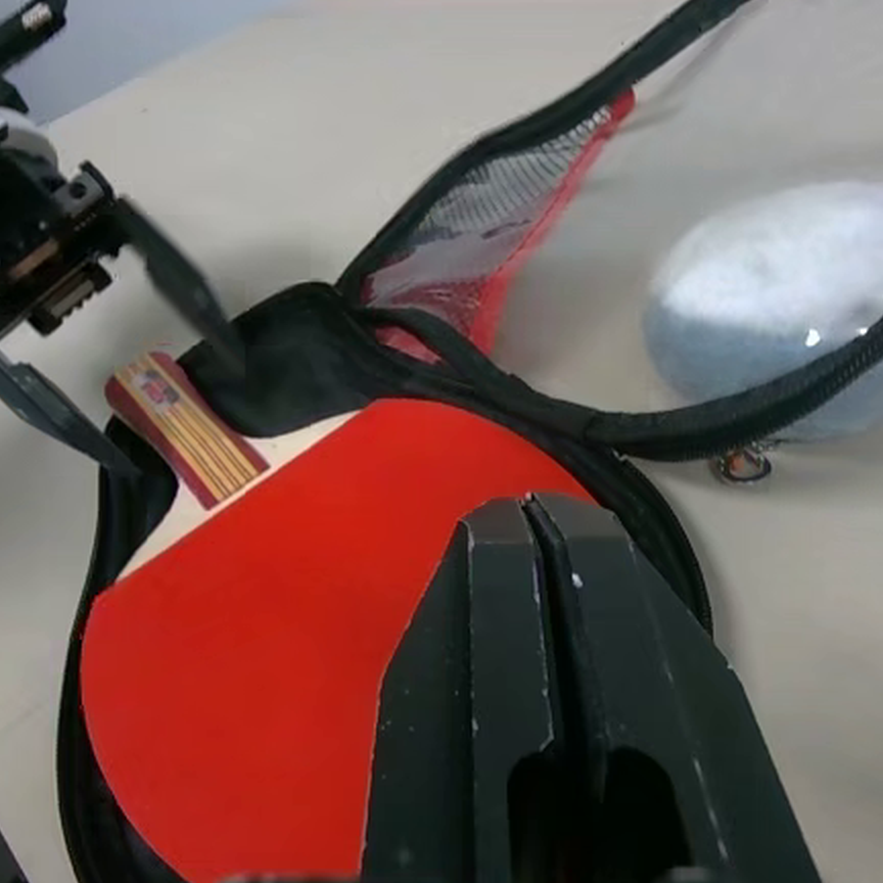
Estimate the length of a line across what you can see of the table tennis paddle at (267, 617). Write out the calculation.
Physical size ≈ 13.7 cm
Edge pixels: (138, 831), (399, 400)
Apparent size = sqrt((399 - 138)^2 + (831 - 400)^2) = 504 px
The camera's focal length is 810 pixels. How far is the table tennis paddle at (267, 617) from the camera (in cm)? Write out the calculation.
Distance from the camera = focal length * physical size / apparent size = 810 * 13.7 / 504 = 22.0 cm
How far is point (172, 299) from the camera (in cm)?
27.8
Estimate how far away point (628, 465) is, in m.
0.22
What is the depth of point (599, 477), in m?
0.22
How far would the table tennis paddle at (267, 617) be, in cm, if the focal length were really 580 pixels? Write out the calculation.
Distance from the camera = focal length * physical size / apparent size = 580 * 13.7 / 504 = 15.8 cm
